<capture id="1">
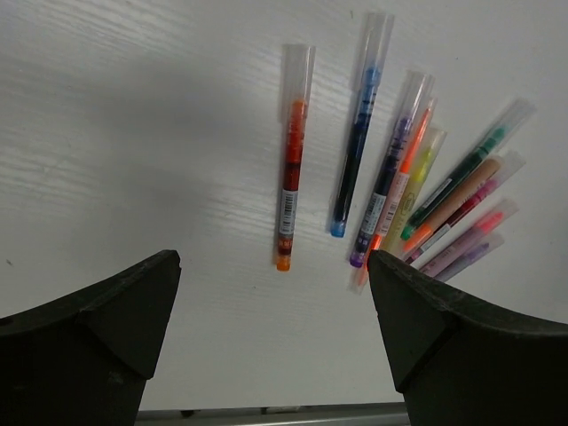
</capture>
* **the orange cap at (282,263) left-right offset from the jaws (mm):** right by 3
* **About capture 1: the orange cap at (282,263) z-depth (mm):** 236
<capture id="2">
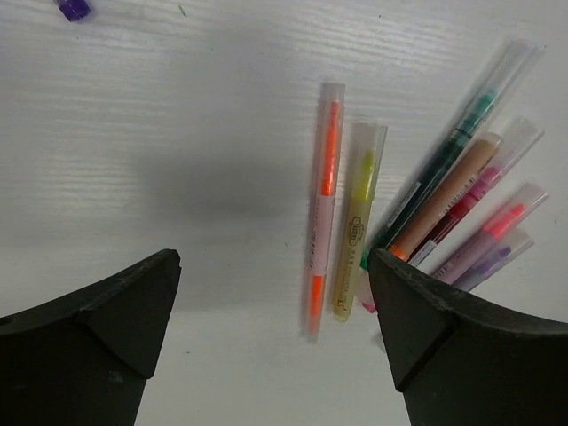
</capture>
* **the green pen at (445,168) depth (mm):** 186
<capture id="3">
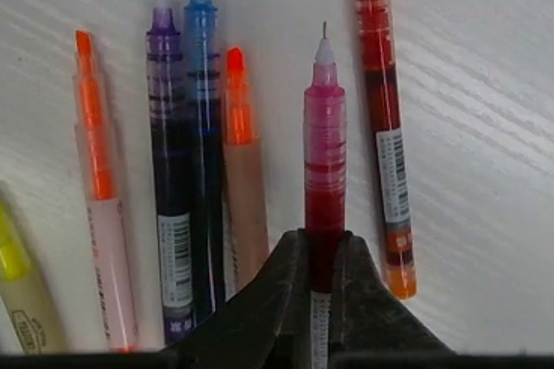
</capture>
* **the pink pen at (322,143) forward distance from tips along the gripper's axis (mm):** 15
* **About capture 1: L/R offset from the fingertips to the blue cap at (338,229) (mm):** right by 42
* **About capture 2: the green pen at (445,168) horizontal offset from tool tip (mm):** right by 92
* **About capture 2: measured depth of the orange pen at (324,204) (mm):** 184
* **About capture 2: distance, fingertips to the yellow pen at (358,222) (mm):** 60
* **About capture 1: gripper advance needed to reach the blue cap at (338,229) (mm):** 65
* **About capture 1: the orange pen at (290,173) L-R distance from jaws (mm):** right by 9
